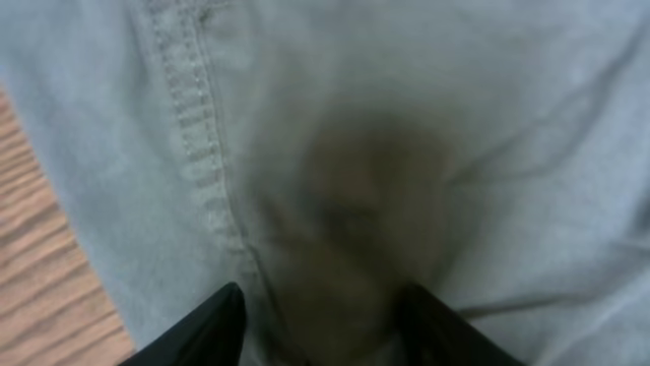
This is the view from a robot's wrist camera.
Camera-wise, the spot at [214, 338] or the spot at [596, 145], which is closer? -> The spot at [214, 338]
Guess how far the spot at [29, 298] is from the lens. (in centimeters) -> 13.3 centimetres
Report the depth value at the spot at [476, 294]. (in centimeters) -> 12.4 centimetres
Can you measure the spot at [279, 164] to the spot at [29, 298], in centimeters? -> 11.7 centimetres
